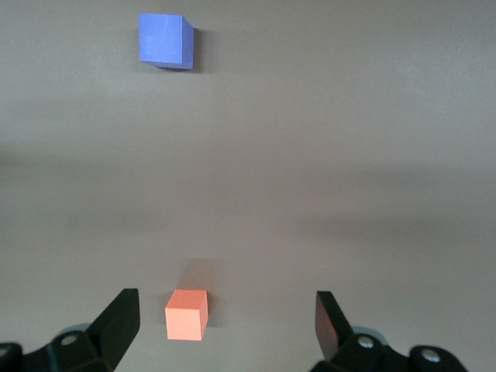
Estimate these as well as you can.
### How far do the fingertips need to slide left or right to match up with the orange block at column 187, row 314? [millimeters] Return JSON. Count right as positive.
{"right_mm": -94}

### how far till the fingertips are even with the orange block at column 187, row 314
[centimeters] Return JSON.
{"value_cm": 32.8}

